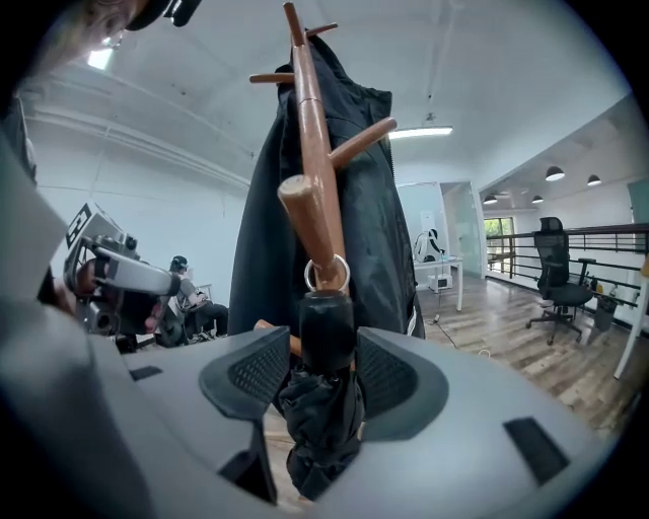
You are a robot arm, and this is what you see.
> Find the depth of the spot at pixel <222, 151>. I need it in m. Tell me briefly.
Maybe 2.5 meters.
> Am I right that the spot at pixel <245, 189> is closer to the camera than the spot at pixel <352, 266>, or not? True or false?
false
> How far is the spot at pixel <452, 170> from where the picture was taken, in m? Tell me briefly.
2.8 meters, roughly.
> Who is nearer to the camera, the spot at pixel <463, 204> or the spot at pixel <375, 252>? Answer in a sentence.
I'd say the spot at pixel <375, 252>.
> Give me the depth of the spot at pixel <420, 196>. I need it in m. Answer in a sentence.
I'd say 3.1 meters.
